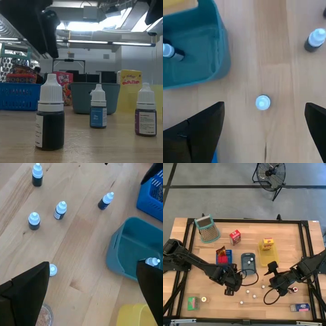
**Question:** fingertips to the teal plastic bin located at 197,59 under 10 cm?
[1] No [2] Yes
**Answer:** 1

